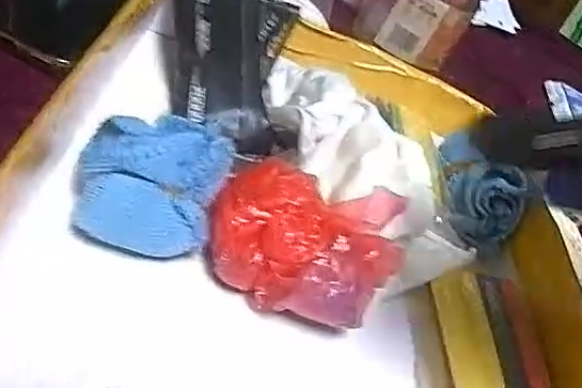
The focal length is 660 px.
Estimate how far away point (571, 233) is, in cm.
37.9
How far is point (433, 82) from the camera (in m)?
0.394
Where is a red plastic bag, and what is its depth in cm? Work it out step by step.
Pixel: (312, 258)
Edge pixels: (210, 216), (395, 272)
Apparent size = √((395 - 210)² + (272 - 216)²) = 193 px
Real size ≈ 7.0 cm
Depth = focal length × real size / apparent size = 660 × 7.0 / 193 = 23.9 cm
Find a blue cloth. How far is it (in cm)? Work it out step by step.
Pixel: (145, 181)
Edge pixels: (124, 251), (171, 115)
Apparent size = √((171 - 124)² + (251 - 115)²) = 144 px
Real size ≈ 5.1 cm
Depth = focal length × real size / apparent size = 660 × 5.1 / 144 = 23.4 cm
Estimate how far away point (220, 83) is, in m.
0.282
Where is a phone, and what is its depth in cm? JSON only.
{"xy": [50, 12], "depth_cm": 31.5}
